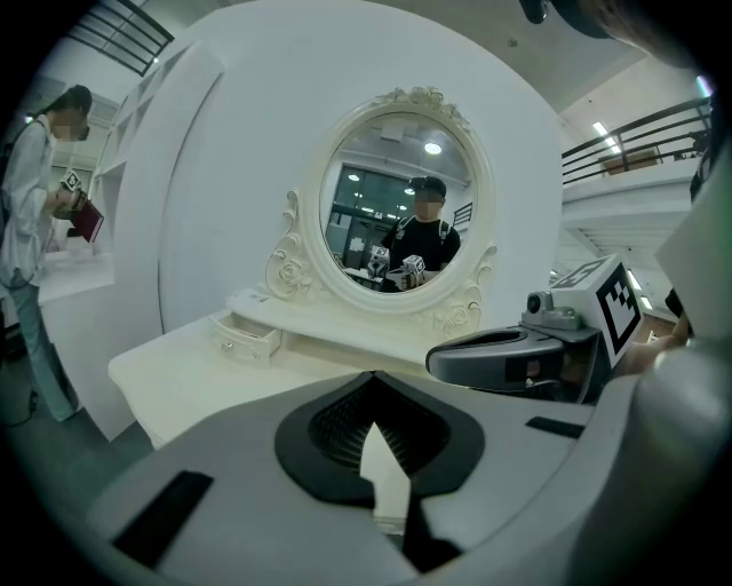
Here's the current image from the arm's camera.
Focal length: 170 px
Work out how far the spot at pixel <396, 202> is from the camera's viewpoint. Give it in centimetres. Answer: It's 47.1 cm away.
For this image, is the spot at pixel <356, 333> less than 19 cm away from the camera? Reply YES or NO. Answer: NO.
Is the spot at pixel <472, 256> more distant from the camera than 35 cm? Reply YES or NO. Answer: YES.
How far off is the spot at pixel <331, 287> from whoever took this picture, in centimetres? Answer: It's roughly 47.1 cm from the lens.
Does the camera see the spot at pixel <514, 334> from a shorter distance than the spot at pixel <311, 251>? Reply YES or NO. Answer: YES.
